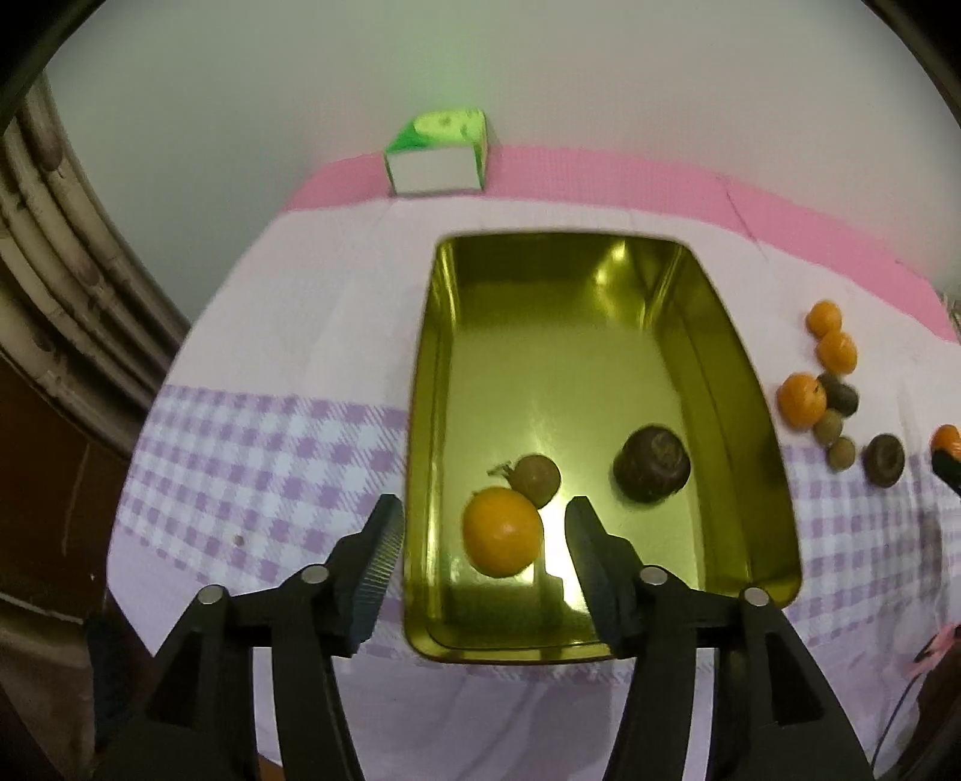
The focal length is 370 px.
Prompt: camera to the glossy gold rectangular metal tin distance pls
1: 229 mm 2: 147 mm 3: 94 mm
Response: 1

Prompt: check: width of the orange fruit at <502, 527> < 80 mm?
1: No 2: Yes
Response: 2

Prompt: How far is the wrinkled dark-brown round fruit at <652, 465> from where the picture was taken?
1: 83 mm 2: 163 mm 3: 42 mm 4: 323 mm
Response: 2

